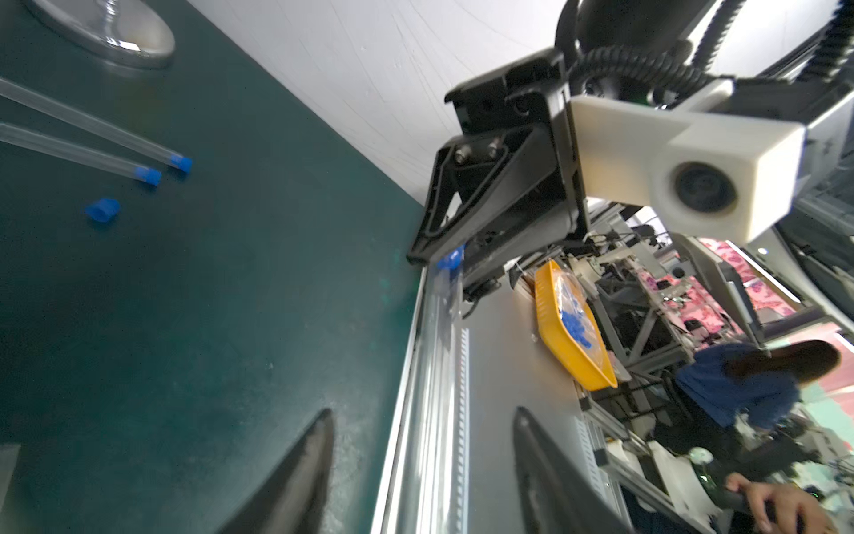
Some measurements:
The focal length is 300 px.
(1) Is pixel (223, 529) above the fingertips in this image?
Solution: No.
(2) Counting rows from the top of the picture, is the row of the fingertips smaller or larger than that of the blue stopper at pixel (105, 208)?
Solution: Larger.
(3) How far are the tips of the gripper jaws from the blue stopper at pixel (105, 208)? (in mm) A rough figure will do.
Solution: 361 mm.
